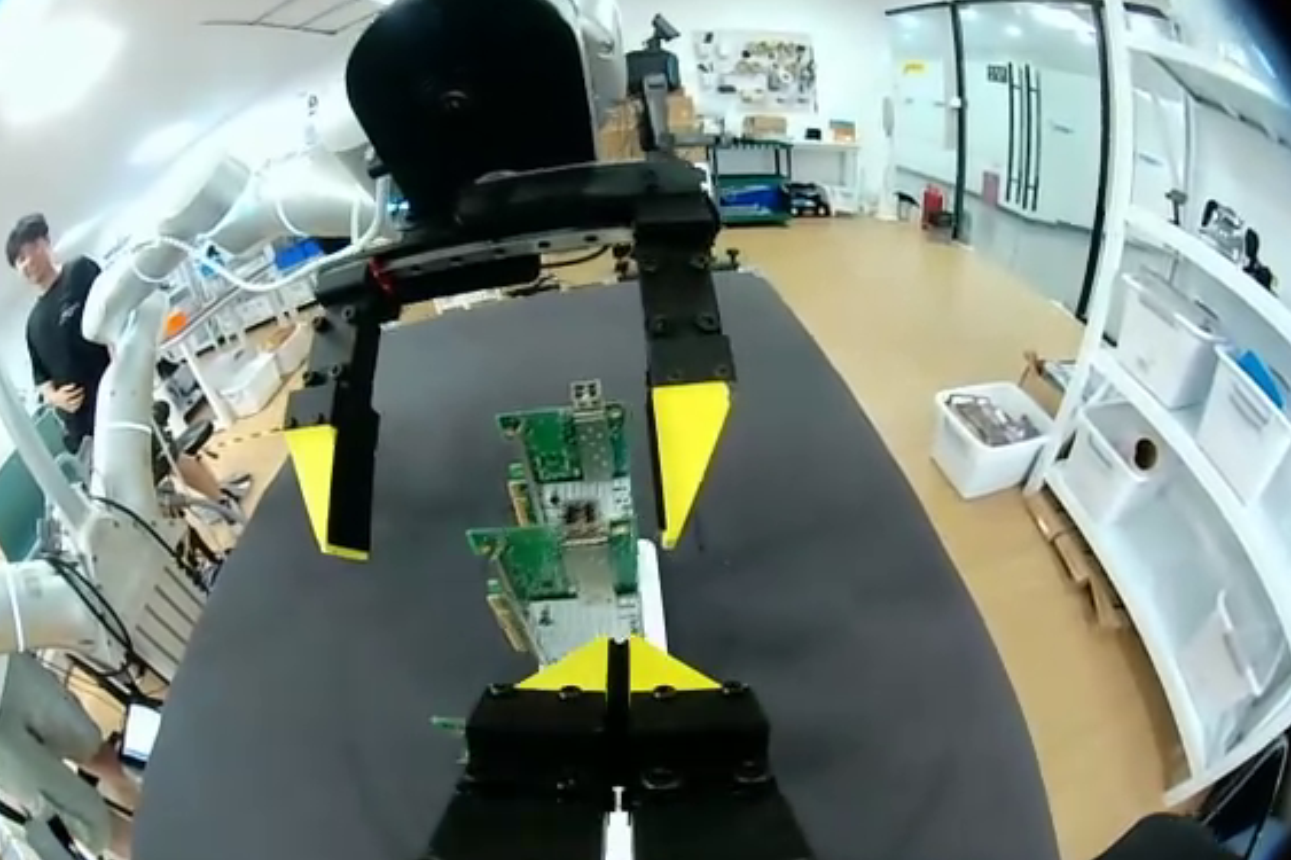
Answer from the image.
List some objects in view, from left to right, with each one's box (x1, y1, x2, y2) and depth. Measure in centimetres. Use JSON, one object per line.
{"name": "white plastic bin", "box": [220, 351, 282, 417], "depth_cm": 234.6}
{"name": "green circuit board", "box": [468, 521, 637, 603], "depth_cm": 19.1}
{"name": "green circuit board", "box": [498, 404, 631, 484], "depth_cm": 24.2}
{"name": "cardboard box", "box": [743, 115, 789, 138], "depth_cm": 320.1}
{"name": "white plastic bin", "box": [931, 383, 1053, 500], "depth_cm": 117.4}

